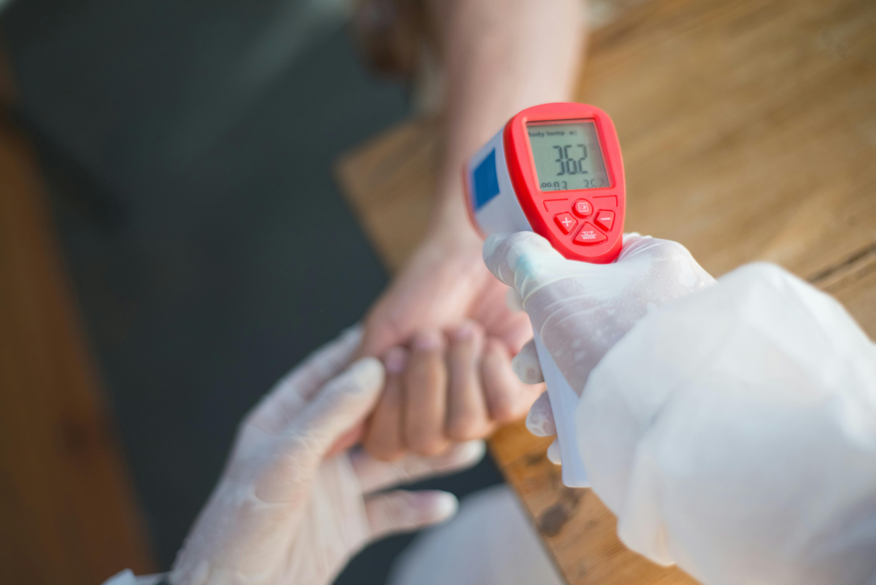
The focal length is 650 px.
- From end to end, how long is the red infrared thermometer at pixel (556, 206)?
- 6 in.
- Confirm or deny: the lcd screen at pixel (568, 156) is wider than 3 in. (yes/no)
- No.
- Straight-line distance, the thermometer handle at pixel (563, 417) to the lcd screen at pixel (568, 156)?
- 4 in.
